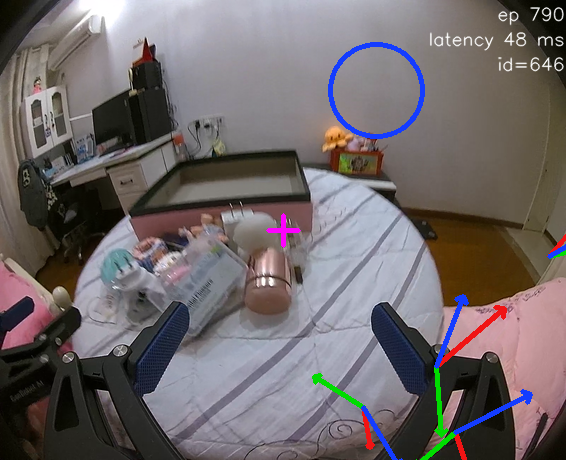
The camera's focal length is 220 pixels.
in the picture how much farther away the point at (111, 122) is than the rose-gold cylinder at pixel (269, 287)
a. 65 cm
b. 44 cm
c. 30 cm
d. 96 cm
d.
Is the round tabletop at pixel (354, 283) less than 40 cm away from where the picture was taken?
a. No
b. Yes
b.
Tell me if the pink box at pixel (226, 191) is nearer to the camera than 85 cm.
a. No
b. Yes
b.
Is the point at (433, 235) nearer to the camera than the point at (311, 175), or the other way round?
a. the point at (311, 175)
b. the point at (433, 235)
a.
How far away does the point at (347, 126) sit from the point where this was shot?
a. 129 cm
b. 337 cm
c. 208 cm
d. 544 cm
a.
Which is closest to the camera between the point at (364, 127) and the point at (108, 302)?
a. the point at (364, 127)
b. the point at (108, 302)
b.
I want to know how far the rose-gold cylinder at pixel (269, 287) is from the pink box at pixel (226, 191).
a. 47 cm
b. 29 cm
b.
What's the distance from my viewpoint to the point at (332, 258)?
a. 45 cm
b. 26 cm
b.
